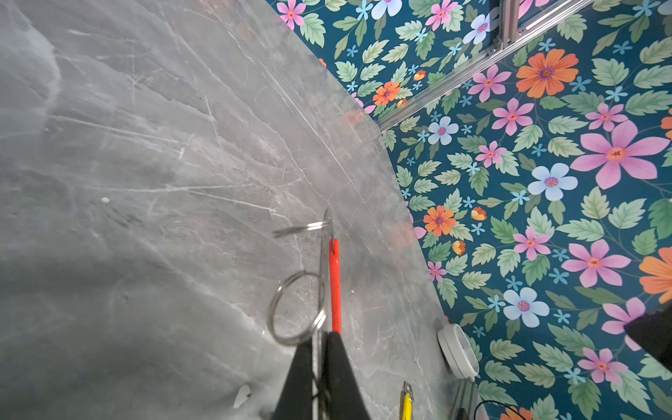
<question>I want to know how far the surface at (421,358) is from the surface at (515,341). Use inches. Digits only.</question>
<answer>14.8</answer>
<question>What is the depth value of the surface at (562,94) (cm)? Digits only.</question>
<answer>59.4</answer>
